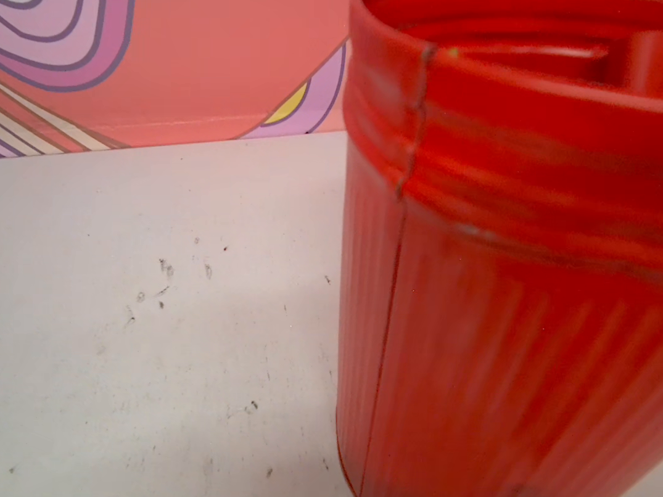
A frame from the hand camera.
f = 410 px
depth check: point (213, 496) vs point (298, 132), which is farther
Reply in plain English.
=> Checking point (213, 496) against point (298, 132), the farther from the camera turns out to be point (298, 132).
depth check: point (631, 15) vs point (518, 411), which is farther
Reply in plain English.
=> Checking point (631, 15) against point (518, 411), the farther from the camera turns out to be point (631, 15).
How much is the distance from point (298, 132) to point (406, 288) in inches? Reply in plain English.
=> Straight-line distance, point (298, 132) to point (406, 288): 15 inches.
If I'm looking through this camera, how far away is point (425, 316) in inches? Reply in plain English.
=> Point (425, 316) lies at roughly 3 inches from the camera.
